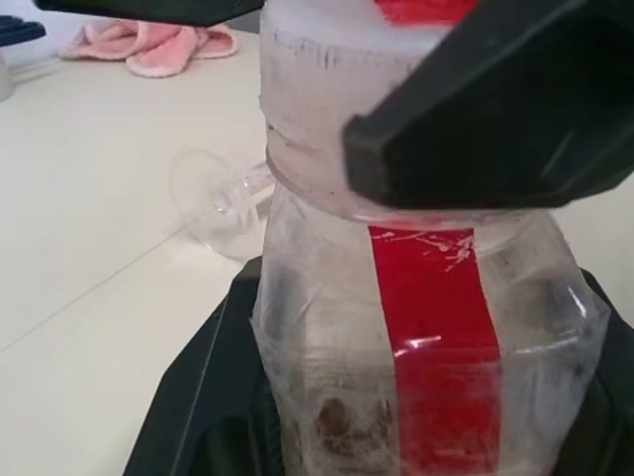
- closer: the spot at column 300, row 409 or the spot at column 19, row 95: the spot at column 300, row 409
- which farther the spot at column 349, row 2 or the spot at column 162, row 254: the spot at column 162, row 254
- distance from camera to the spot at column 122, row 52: 62.6 centimeters
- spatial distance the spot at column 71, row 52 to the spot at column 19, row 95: 11.8 centimeters
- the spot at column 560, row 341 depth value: 5.6 centimeters
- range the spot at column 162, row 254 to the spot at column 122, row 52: 39.5 centimeters
